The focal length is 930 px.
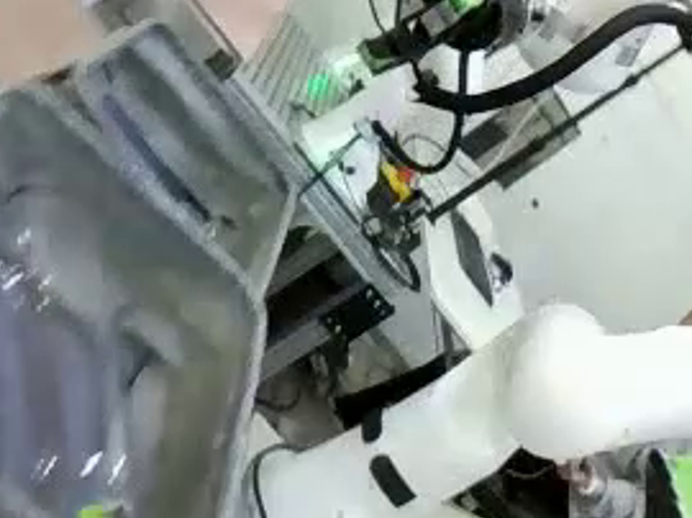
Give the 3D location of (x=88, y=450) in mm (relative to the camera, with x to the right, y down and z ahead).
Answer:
(-153, 113, 531)

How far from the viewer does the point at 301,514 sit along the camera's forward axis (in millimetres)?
892

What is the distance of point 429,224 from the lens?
229.4 centimetres

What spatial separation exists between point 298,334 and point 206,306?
56.34 inches

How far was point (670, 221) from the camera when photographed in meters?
3.60

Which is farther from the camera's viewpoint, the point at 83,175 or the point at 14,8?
the point at 14,8

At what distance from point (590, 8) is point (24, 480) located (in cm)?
63.4

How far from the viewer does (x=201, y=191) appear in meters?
0.90

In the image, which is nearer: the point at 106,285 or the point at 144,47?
the point at 106,285

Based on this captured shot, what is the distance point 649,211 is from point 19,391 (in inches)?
133.77

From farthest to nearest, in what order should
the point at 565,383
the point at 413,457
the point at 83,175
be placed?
the point at 413,457
the point at 565,383
the point at 83,175

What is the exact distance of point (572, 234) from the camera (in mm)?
3656

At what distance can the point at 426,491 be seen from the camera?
87.4 cm

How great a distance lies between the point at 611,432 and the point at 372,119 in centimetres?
123.2

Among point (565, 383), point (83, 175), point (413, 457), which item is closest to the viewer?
point (83, 175)

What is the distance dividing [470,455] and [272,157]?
0.35 meters

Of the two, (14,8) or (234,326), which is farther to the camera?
(14,8)

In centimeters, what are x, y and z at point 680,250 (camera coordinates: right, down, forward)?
(137.1, -3.7, 364.9)

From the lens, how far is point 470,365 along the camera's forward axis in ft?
2.92

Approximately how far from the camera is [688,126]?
11.242ft

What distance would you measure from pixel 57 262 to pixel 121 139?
271mm

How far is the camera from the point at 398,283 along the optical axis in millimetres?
1961

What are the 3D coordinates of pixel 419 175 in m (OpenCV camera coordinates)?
(0.186, -0.213, 2.364)
